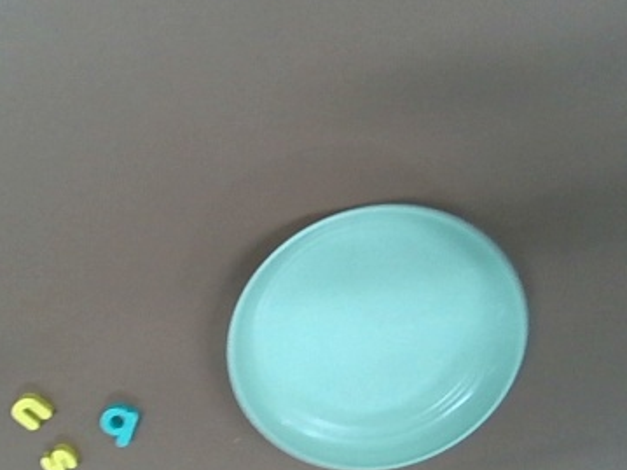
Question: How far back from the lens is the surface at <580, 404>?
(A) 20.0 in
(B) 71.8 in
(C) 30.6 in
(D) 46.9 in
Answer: A

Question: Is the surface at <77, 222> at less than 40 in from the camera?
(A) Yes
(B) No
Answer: A

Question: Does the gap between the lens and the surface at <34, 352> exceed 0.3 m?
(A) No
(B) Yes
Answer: B

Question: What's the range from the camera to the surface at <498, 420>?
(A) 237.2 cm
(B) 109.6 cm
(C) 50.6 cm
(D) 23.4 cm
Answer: C

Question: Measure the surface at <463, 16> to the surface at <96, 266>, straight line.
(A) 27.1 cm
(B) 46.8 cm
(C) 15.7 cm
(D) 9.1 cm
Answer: A

